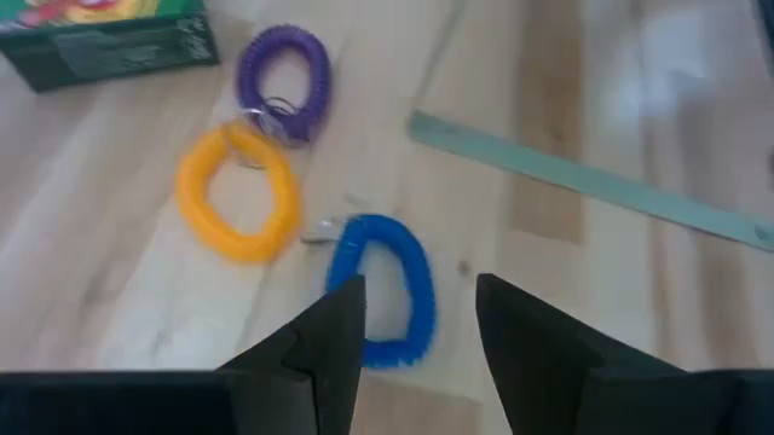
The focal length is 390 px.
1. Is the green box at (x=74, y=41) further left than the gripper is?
yes
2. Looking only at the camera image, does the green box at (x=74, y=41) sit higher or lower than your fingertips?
higher
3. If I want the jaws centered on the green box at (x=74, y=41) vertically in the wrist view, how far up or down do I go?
up 69 mm
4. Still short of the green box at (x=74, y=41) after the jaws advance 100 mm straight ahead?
no
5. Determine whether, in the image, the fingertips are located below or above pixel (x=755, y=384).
above
